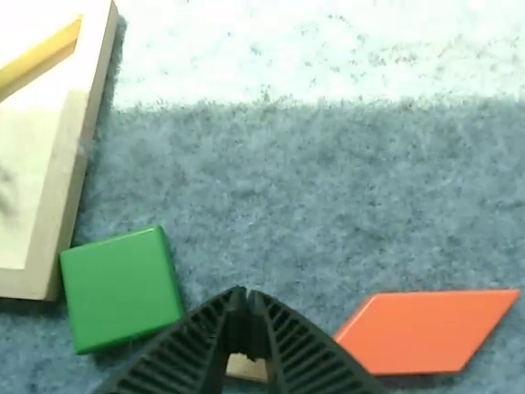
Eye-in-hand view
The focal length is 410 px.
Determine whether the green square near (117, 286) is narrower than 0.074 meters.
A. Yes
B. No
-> A. Yes
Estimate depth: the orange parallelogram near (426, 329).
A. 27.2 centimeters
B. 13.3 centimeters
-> B. 13.3 centimeters
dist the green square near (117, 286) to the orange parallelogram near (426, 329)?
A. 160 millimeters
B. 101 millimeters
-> B. 101 millimeters
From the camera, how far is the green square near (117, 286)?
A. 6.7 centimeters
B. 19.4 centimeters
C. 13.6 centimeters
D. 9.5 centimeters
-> C. 13.6 centimeters
